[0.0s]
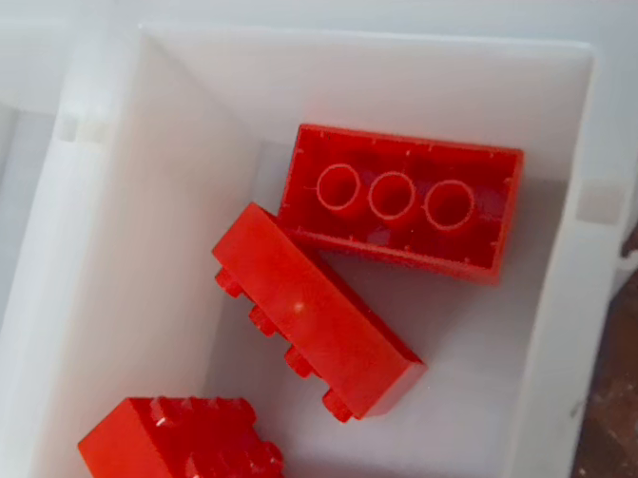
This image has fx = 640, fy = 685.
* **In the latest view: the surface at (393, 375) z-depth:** 6.5 inches
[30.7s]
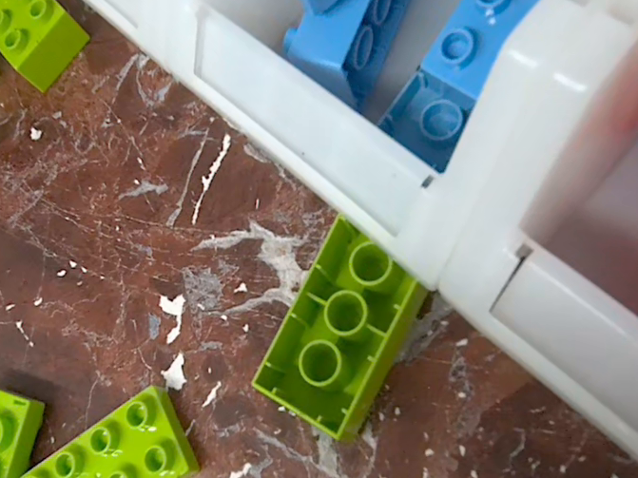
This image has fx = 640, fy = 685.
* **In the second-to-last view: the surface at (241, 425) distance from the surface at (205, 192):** 2.6 inches
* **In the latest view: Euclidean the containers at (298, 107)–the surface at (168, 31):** 2.2 inches
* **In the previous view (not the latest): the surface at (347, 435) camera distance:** 7.8 inches
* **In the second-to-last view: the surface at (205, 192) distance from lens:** 7.7 inches
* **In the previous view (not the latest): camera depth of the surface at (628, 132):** 4.7 inches
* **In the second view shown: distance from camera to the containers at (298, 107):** 7.7 inches
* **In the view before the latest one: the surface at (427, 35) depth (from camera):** 5.2 inches
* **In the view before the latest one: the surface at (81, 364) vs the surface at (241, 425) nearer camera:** the surface at (81, 364)
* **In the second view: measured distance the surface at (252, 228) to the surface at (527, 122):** 4.6 inches
